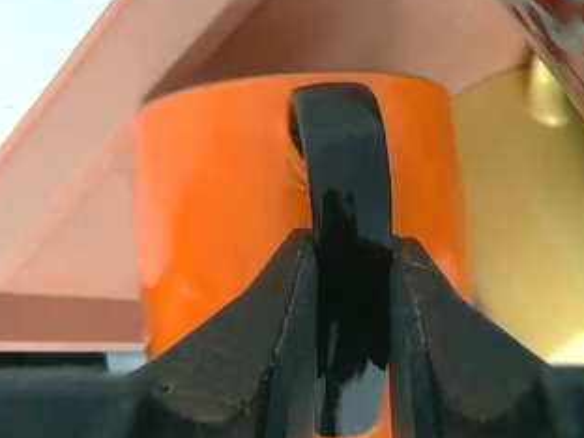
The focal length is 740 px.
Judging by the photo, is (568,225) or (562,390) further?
(568,225)

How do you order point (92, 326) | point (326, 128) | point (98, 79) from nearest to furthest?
point (326, 128) → point (98, 79) → point (92, 326)

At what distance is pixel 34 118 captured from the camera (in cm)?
24.8

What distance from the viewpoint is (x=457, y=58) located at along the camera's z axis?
0.261 metres

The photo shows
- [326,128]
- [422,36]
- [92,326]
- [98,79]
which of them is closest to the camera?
[326,128]

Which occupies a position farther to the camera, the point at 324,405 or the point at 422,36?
the point at 422,36

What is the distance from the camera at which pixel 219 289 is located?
0.145m

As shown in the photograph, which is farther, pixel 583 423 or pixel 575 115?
pixel 575 115

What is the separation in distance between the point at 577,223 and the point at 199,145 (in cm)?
15.4

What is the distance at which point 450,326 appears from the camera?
9.2 centimetres

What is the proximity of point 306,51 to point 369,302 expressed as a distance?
0.419 ft

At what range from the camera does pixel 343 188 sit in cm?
12.4

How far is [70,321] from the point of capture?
1.082 ft

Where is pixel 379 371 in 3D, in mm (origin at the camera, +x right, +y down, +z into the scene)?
(16, 27, 134)

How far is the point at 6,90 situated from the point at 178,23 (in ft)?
0.241

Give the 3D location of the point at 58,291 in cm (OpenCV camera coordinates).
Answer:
(-9.8, 3.0, 32.7)

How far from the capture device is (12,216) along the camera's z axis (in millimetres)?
256

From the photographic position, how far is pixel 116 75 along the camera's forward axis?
8.57 inches

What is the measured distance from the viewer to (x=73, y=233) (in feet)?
0.961

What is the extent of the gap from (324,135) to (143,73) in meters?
0.101

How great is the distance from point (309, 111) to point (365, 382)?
49 millimetres

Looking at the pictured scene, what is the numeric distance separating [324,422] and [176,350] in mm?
51

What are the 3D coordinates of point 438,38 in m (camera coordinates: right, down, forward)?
(0.051, -0.063, 0.249)
